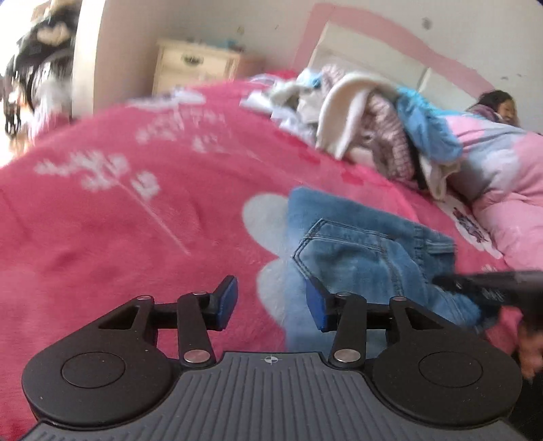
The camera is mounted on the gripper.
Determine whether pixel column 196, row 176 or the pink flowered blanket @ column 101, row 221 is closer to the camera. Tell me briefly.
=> Looks like the pink flowered blanket @ column 101, row 221.
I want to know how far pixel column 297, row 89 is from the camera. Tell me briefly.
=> Depth: 55.5 centimeters.
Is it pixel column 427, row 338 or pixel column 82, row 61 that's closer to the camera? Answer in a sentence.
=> I'd say pixel column 427, row 338.
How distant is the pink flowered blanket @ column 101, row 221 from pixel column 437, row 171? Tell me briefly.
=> About 60.1 centimeters.
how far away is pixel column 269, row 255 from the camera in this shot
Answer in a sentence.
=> I'd say 24.5 centimeters.
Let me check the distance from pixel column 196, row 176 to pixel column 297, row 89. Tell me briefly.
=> Just about 40.3 centimeters.
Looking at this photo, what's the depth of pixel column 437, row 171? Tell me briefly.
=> 46.9 centimeters.
